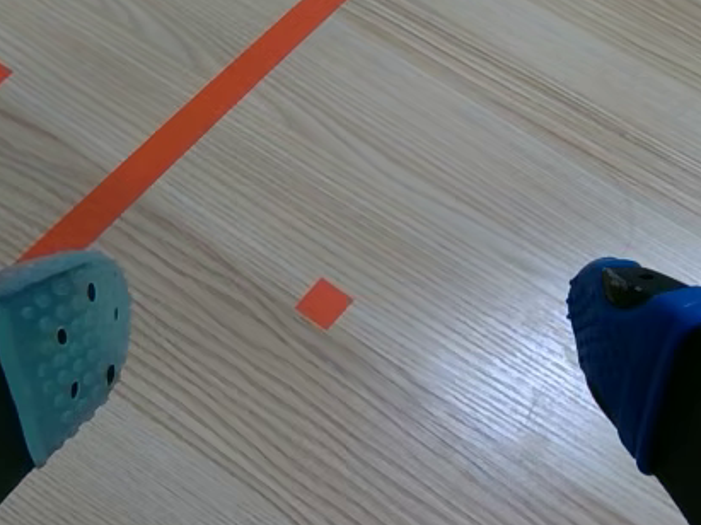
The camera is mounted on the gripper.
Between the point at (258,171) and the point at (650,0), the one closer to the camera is the point at (258,171).
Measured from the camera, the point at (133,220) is 33 centimeters away.
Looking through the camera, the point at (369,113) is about 37 centimeters away.
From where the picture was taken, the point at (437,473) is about 29 centimeters away.
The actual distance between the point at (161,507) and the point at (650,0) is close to 42 centimeters.
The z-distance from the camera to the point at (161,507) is 28 centimeters.
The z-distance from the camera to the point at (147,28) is 38 centimeters.
